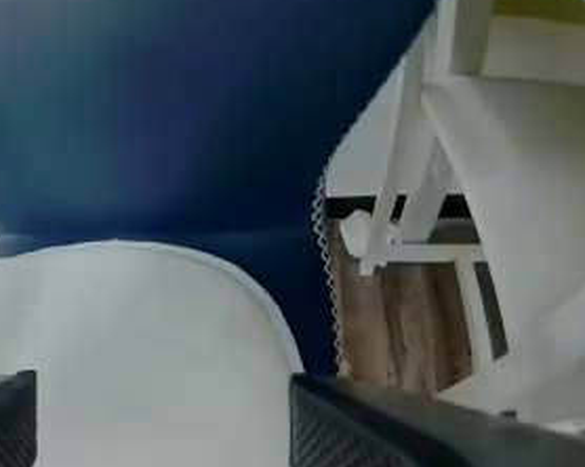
Give me the range from the camera to the cushion near (112, 438).
165 millimeters
Measure the surface at (245, 337) to the cushion near (112, 438), straight line.
114 millimeters
How long would a straight line from the surface at (148, 102) to the surface at (272, 152) be?
88 millimeters
Which is closest to the camera between the surface at (196, 95) and the surface at (245, 337)?
The surface at (196, 95)
How long would a straight line from the surface at (127, 156) to the surface at (135, 137) be?
19 millimeters
What's the distance to the surface at (127, 156) from the camera position?
202 millimeters
Compare the depth of the surface at (83, 322) and the surface at (148, 102); which is closer to the camera?
The surface at (148, 102)
Along the viewing direction, how far away is the surface at (135, 137)?
192 millimeters
